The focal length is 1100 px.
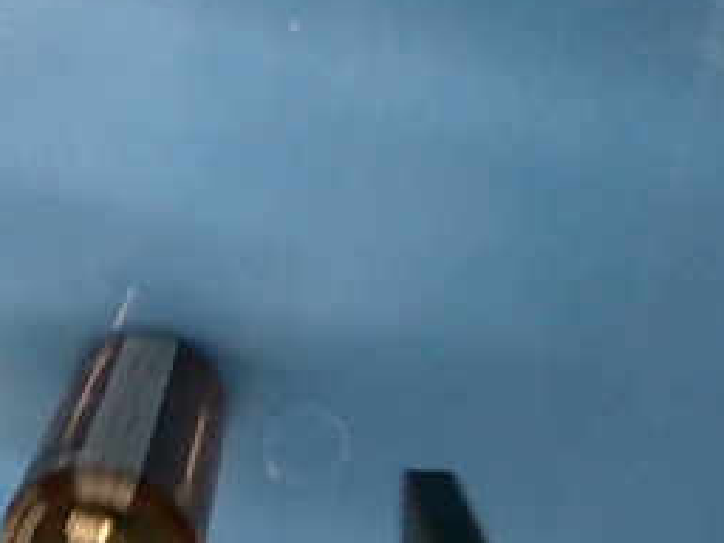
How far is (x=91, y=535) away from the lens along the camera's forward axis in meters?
0.155

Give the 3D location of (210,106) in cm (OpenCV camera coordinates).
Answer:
(-2.5, -2.7, 17.9)

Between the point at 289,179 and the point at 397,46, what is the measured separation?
29 mm

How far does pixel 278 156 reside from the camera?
0.602 feet

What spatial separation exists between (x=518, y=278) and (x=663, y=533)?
0.057 meters

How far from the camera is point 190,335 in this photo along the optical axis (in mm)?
195

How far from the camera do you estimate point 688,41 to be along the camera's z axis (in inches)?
7.04

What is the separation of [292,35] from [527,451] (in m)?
0.086

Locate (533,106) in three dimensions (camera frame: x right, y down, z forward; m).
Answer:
(0.027, -0.027, 0.182)

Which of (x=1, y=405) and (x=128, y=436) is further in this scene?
(x=1, y=405)

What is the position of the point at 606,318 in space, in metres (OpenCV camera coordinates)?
(0.041, 0.007, 0.198)

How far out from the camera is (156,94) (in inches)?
7.02

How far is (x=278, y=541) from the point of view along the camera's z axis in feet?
0.699

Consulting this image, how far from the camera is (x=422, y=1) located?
17.4 cm

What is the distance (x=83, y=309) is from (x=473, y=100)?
77mm

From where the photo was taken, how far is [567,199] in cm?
18.9

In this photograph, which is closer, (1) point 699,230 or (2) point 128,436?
(2) point 128,436

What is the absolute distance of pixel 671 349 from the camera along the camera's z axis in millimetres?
200

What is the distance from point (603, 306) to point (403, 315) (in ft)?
0.111

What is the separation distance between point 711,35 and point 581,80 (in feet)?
0.069
